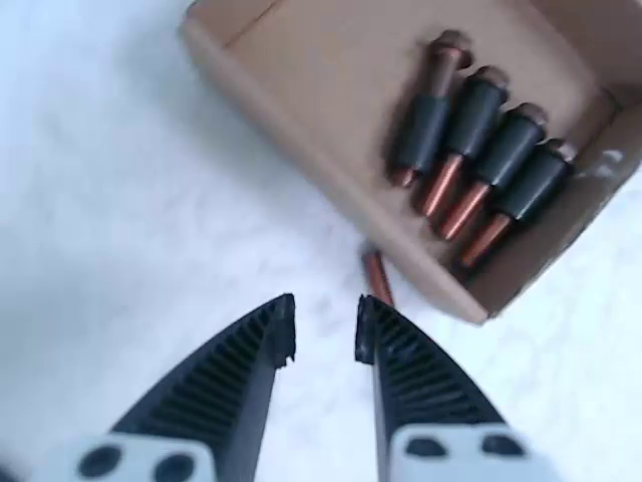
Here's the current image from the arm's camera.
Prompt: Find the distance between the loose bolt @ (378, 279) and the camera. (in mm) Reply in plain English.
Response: The loose bolt @ (378, 279) is at a depth of 196 mm.

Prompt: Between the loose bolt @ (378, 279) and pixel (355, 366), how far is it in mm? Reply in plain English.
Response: The estimated distance from the loose bolt @ (378, 279) to pixel (355, 366) is 39 mm.

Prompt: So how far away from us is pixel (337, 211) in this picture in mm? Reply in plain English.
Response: Pixel (337, 211) has a depth from the camera of 202 mm.

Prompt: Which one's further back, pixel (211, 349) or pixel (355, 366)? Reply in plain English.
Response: From the camera's viewpoint, the farther of pixel (211, 349) and pixel (355, 366) is pixel (355, 366).

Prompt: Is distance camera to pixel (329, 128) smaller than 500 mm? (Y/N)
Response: Y

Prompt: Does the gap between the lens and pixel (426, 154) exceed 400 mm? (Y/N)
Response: N

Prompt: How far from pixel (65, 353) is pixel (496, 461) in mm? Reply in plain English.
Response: Pixel (65, 353) lies at a distance from pixel (496, 461) of about 167 mm.

